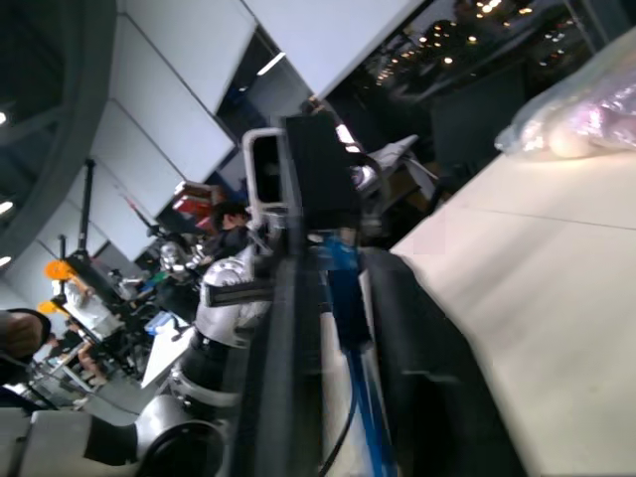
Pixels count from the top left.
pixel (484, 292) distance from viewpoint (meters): 0.415
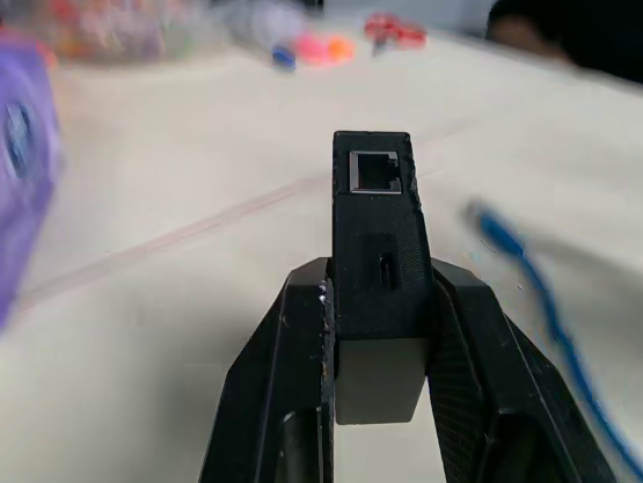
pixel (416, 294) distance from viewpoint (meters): 0.080
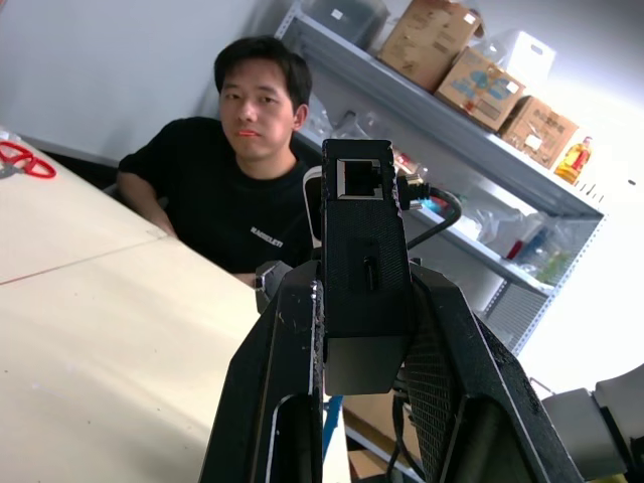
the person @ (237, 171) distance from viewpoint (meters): 0.893
